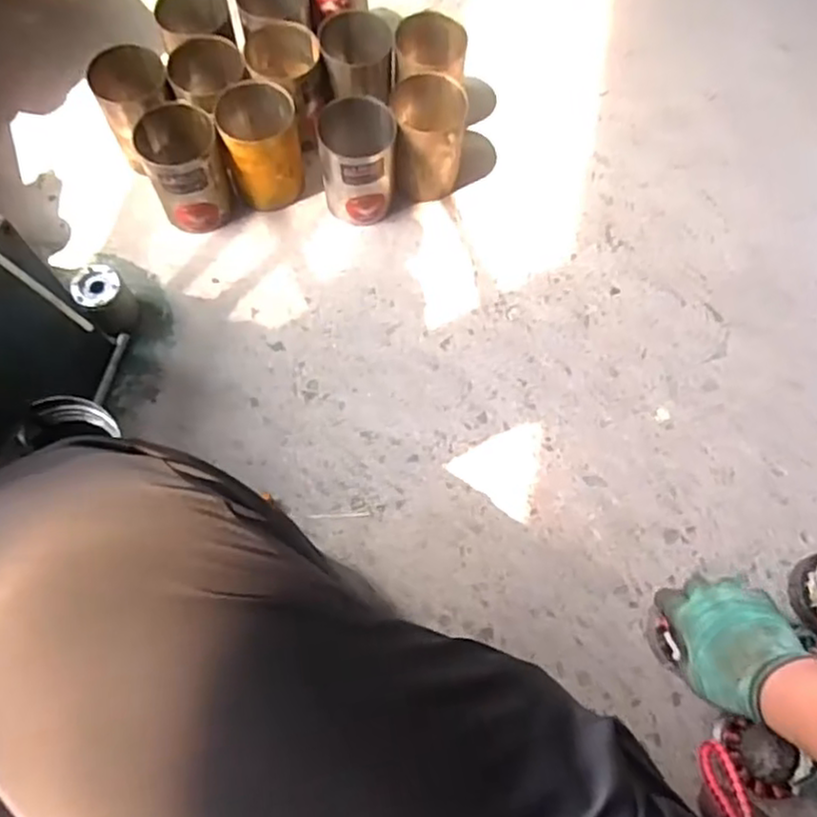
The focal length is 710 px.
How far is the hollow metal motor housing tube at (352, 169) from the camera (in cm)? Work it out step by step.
Opposite edges: (357, 96), (357, 225)
Real size ≈ 16.0 cm
Size in pixels = 225 − 96 = 129 px
Depth = focal length × real size ÷ size in pixels = 710 × 16.0 ÷ 129 = 88.1 cm
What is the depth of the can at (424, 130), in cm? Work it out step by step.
Opposite edges: (427, 72), (437, 200)
Real size ≈ 16.2 cm
Size in pixels = √((437 − 427)² + (200 − 72)²) = 128 px
Depth = focal length × real size ÷ size in pixels = 710 × 16.2 ÷ 128 = 89.9 cm
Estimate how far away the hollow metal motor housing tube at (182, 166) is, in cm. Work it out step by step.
Opposite edges: (160, 105), (214, 230)
Real size ≈ 16.6 cm
Size in pixels = √((214 − 160)² + (230 − 105)²) = 136 px
Depth = focal length × real size ÷ size in pixels = 710 × 16.6 ÷ 136 = 86.7 cm
